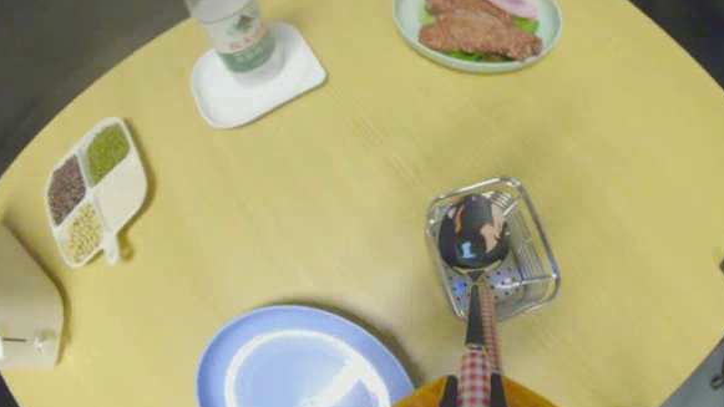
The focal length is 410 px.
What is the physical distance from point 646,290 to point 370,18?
48.2cm

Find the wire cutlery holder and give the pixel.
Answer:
(531, 288)

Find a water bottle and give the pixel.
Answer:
(227,14)

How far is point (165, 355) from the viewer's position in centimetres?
36.0

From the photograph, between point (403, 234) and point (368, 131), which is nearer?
point (403, 234)

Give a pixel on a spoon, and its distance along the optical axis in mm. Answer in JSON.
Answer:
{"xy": [472, 233], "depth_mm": 187}

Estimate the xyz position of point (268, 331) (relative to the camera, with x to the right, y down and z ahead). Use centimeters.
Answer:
(-9.0, 12.8, 34.7)

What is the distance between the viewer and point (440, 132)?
0.407 meters

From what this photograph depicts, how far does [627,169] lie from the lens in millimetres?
371

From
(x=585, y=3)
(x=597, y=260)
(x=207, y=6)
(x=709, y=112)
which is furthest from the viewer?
(x=585, y=3)

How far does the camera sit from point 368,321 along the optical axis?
1.161 ft

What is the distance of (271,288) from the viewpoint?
1.222ft

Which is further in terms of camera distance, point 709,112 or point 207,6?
point 709,112

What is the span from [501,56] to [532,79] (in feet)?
0.163

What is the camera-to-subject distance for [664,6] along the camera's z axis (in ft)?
2.242

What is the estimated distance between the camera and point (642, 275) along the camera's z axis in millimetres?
333

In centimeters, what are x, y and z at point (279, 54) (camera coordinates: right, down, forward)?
(-10.4, -19.2, 43.5)

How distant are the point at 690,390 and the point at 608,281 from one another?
1.052 metres

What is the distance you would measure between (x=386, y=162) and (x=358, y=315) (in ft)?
0.555

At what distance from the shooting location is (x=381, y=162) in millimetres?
402

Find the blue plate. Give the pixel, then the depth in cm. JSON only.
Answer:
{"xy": [298, 388], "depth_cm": 33.4}
